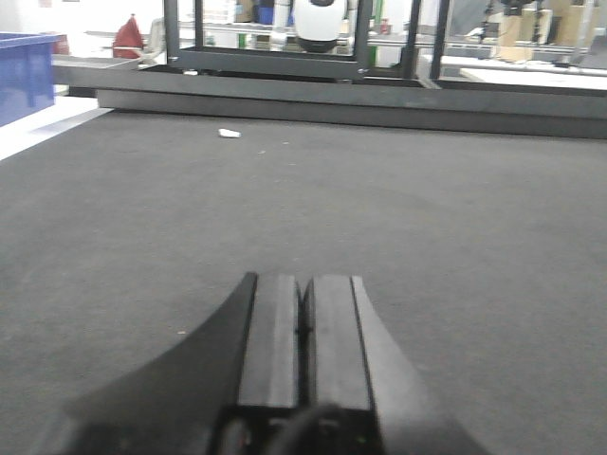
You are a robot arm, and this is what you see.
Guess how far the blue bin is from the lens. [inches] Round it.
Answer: Approx. 36 inches.
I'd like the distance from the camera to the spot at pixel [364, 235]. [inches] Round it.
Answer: Approx. 20 inches.
